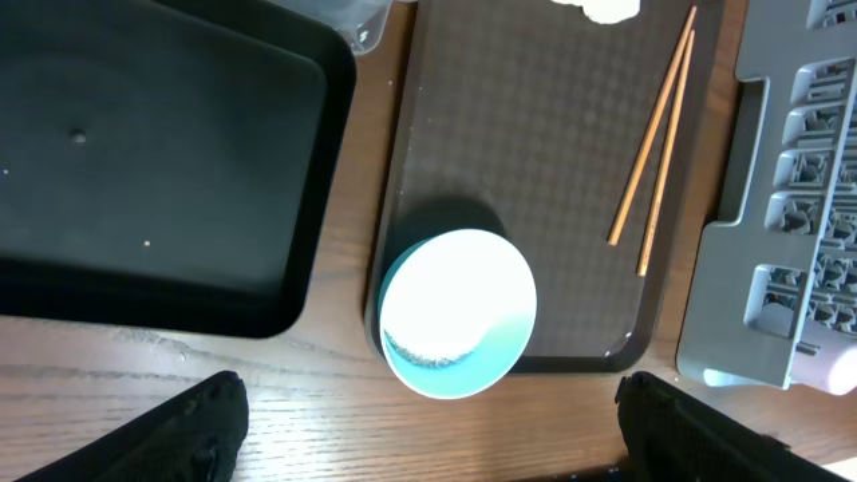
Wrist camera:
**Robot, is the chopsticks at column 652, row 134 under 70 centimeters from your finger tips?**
Yes.

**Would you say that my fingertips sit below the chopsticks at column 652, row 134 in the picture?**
Yes.

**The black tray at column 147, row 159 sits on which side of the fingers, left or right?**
left

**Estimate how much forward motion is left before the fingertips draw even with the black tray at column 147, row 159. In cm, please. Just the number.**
17.6

